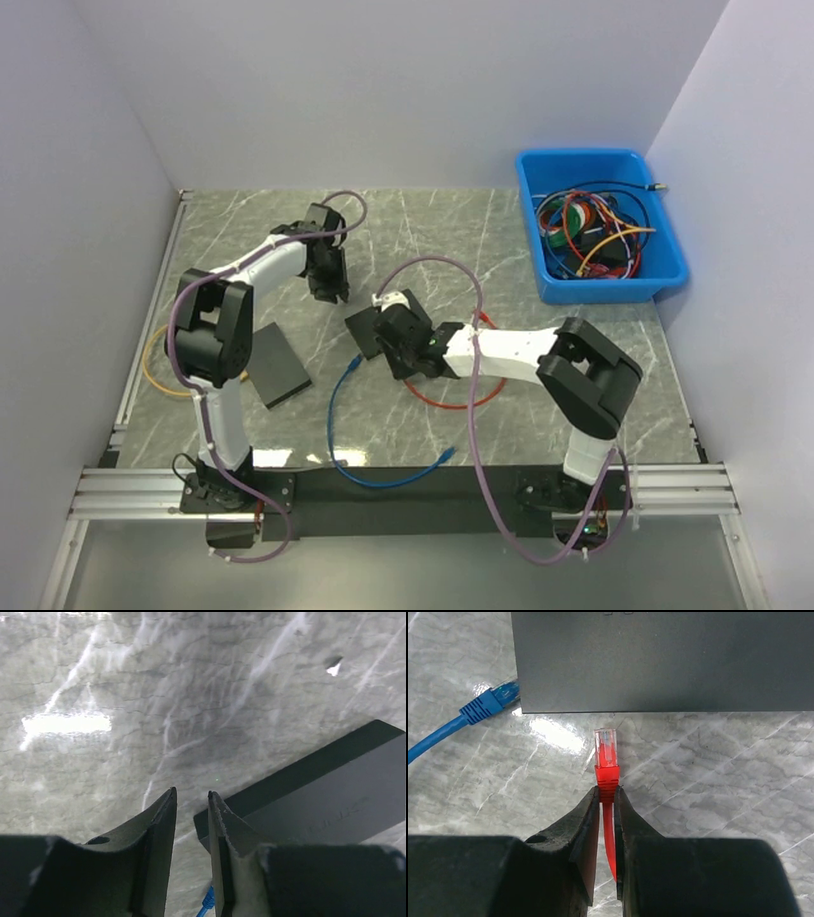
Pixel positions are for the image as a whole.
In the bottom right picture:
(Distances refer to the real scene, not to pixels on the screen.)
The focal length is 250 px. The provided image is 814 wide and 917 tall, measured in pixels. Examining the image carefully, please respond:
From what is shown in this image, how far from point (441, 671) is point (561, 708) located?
0.088 m

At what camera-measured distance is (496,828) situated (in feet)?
0.586

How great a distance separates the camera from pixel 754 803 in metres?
0.157

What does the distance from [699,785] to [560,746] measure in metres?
0.091

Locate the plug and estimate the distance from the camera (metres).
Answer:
[606, 755], 0.136 metres

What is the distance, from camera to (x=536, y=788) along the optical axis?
0.167 metres

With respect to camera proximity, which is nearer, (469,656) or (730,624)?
(730,624)

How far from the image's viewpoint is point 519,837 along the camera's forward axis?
179 mm

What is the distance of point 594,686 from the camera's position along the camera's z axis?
12.4cm

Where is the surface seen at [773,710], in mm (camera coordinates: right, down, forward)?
(76, -25, 118)

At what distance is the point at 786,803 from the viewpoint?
0.155 m

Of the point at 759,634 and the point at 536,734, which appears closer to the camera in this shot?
the point at 759,634

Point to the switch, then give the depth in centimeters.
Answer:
[661, 660], 11.7 centimeters

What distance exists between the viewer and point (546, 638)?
12.0 cm

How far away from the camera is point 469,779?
0.558 ft

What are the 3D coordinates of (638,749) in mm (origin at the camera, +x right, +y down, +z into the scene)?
(14, -8, 154)

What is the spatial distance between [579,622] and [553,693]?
0.035 meters

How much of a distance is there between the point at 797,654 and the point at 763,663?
0.048 feet

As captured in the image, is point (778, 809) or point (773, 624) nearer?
point (773, 624)
